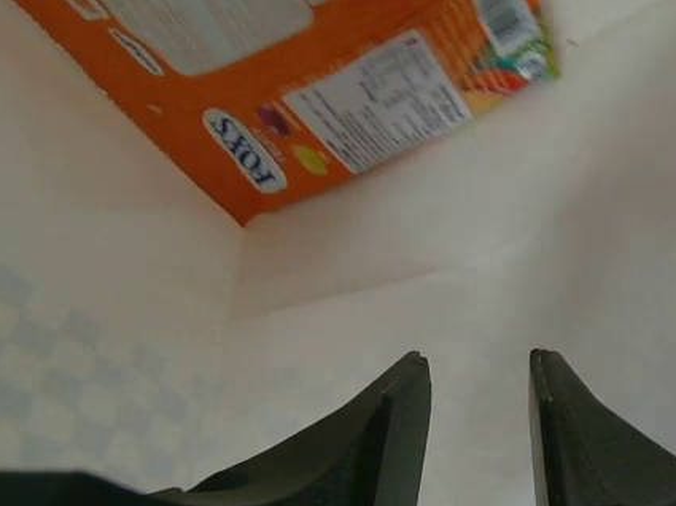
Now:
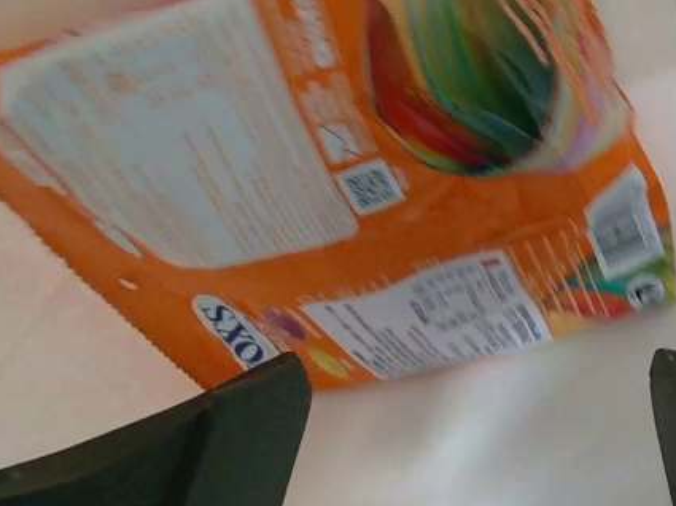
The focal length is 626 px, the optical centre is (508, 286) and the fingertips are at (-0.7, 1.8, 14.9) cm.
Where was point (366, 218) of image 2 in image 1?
[318, 8]
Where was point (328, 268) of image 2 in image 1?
[296, 55]
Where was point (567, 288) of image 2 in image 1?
[474, 69]
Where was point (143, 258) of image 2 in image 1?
[164, 75]
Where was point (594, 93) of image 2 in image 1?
out of view
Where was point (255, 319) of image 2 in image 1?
[250, 124]
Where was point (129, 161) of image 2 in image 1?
out of view
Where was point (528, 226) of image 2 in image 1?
[432, 6]
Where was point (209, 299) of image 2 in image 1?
[215, 113]
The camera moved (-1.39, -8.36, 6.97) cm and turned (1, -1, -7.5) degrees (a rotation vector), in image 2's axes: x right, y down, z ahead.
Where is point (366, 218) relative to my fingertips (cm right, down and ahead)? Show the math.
Same point in image 1: (318, 8)
Lens distortion: small
Corrected for the turn = (318, 8) rotated by (-1, 1, 7.5) degrees = (368, 1)
Disparity in y = 1 − 218 = -217 px
Pixels from centre = 1 − 286 = -285 px
Depth = (focal length × move down − pixels from centre × move ahead) ÷ disparity = (626 × (-8.36) − (-285) × 6.97) ÷ (-217) = (-5233.36 − (-1986.45)) ÷ (-217) = -3246.91 ÷ (-217) = 15.0 cm
Right of the camera = (x − centre x) × depth ÷ focal length = (366 − 508) × 15.0 ÷ 626 = -3.4 cm
Down from the camera = (y − centre y) × depth ÷ focal length = (218 − 286) × 15.0 ÷ 626 = -1.6 cm
From the fingertips = (right, down, depth) − fingertips = (-3.4, -1.6, 15.0) − (-0.7, 1.8, 14.9) = (-2.7, -3.4, 0.1) cm
Between the fingers? no
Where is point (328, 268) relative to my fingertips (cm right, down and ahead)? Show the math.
Same point in image 1: (296, 55)
Lens distortion: small
Corrected for the turn = (296, 55) rotated by (-1, 1, 7.5) degrees = (340, 44)
Disparity in y = 44 − 268 = -224 px
Pixels from centre = 44 − 286 = -242 px
Depth = (focal length × move down − pixels from centre × move ahead) ÷ disparity = (626 × (-8.36) − (-242) × 6.97) ÷ (-224) = (-5233.36 − (-1686.74)) ÷ (-224) = -3546.62 ÷ (-224) = 15.8 cm
Right of the camera = (x − centre x) × depth ÷ focal length = (328 − 508) × 15.8 ÷ 626 = -4.5 cm
Down from the camera = (y − centre y) × depth ÷ focal length = (268 − 286) × 15.8 ÷ 626 = -0.5 cm
From the fingertips = (right, down, depth) − fingertips = (-4.5, -0.5, 15.8) − (-0.7, 1.8, 14.9) = (-3.8, -2.3, 0.9) cm
Between the fingers? no
